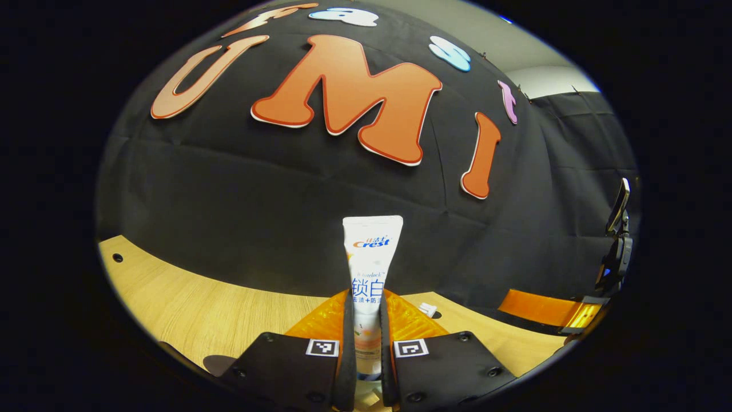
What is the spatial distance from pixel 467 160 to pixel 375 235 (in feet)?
1.625

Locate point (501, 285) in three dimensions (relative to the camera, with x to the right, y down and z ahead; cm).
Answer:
(63.9, 40.5, 61.6)

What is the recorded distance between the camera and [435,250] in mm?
494

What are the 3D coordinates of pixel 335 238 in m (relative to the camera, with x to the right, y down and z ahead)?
(-0.063, 0.071, 0.380)

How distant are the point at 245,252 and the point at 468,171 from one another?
0.632 meters

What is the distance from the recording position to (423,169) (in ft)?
1.371

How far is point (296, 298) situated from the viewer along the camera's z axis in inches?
15.06

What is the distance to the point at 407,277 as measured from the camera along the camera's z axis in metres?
0.487

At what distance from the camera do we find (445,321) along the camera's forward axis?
379mm

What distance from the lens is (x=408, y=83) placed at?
33.9cm

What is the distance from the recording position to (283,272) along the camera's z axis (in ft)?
1.166

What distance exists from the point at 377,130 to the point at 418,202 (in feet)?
0.704

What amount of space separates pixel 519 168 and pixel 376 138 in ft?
2.524

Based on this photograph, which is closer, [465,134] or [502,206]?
[465,134]

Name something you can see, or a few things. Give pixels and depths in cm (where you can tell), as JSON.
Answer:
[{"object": "toothpaste", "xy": [370, 269], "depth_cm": 11.9}, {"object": "desktop", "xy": [188, 302]}]

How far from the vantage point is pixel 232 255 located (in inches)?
11.93

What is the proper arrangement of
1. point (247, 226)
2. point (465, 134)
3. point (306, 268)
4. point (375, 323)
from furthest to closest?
point (465, 134) → point (306, 268) → point (247, 226) → point (375, 323)
